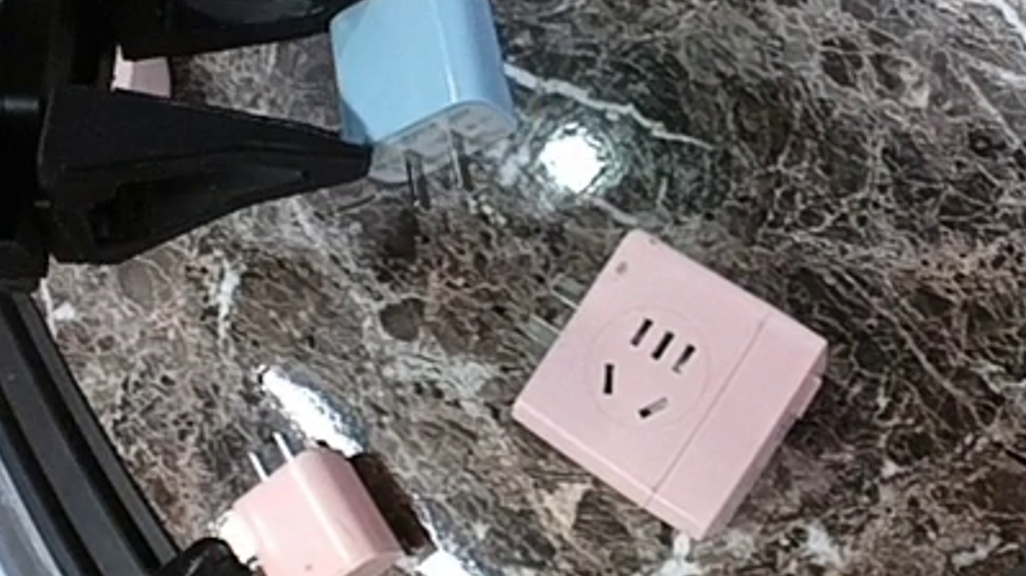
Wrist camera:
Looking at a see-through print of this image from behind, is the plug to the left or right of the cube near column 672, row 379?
right
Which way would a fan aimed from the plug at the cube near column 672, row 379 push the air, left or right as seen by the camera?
right
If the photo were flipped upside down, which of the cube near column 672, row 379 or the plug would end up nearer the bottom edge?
the plug
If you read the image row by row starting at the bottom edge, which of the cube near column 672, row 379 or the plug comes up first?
the cube
